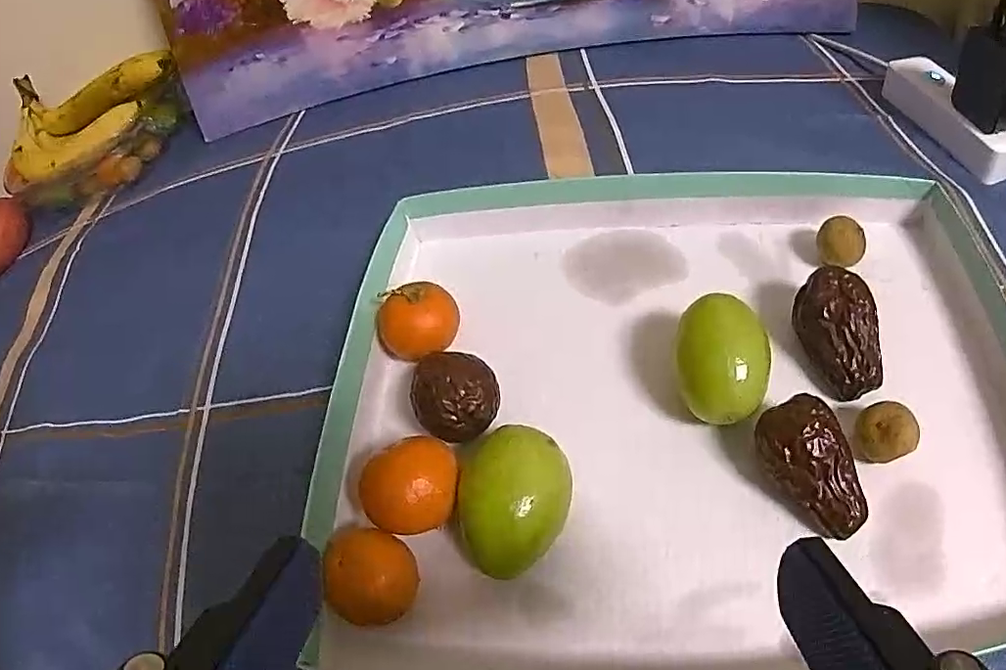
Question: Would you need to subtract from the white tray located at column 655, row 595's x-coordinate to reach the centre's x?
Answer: Yes

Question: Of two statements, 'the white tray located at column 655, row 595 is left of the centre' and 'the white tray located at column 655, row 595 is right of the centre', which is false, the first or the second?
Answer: The first

